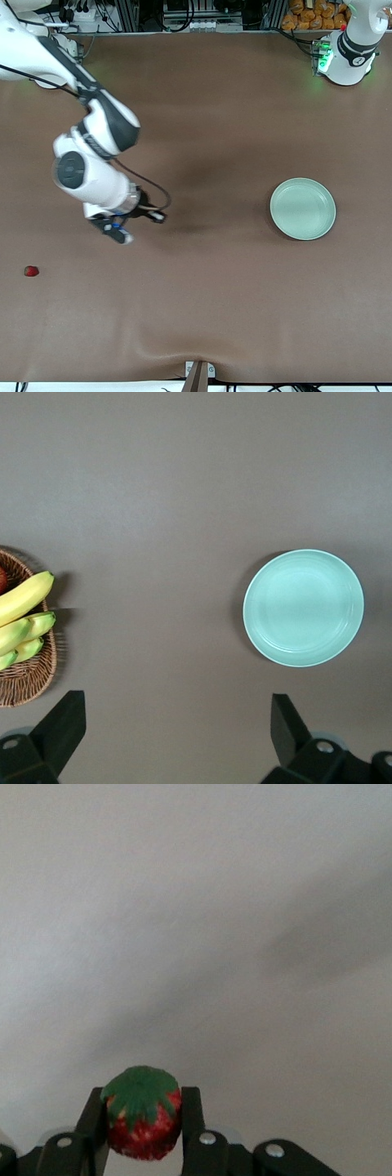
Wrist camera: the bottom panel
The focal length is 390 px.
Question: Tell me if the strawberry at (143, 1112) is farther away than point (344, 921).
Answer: no

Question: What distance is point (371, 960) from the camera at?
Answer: 23.1 cm

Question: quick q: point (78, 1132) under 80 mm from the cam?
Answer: no

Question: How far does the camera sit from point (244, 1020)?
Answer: 26.1 cm

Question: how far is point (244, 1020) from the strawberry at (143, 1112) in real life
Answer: 13.5 cm

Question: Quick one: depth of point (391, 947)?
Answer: 22.6 cm

